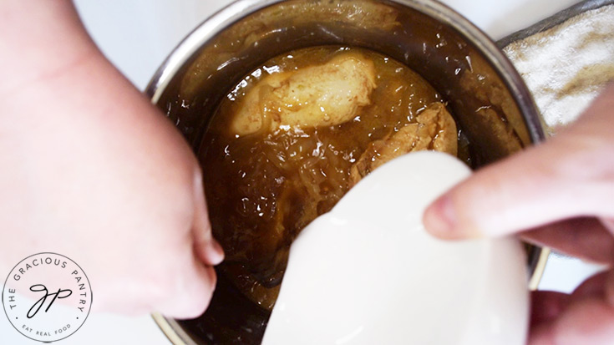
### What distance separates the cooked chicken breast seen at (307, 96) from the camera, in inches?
Roughly 21.0 in

